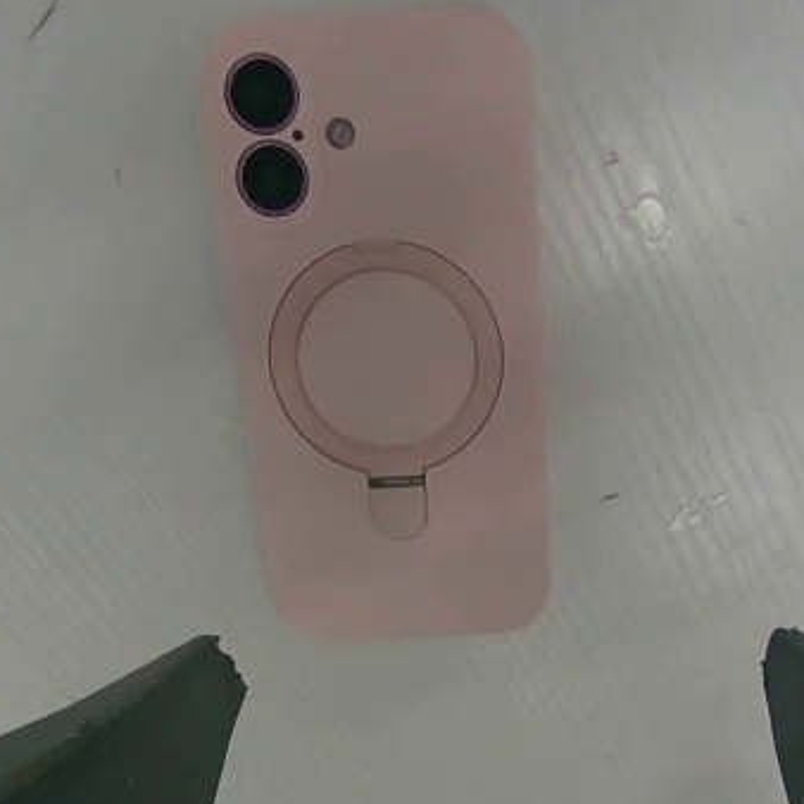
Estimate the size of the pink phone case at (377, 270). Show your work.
Actual size ≈ 15.6 cm
Edge pixels: (365, 16), (395, 636)
Size in pixels = sqrt((395 - 365)^2 + (636 - 16)^2) = 621 px
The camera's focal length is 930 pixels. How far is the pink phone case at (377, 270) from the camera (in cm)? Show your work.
Distance = focal length * actual size / size in pixels = 930 * 15.6 / 621 = 23.4 cm
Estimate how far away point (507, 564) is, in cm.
25.8
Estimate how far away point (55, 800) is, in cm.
9.1
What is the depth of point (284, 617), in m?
0.262
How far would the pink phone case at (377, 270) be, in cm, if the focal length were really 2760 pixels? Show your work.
Distance = focal length * actual size / size in pixels = 2760 * 15.6 / 621 = 69.3 cm
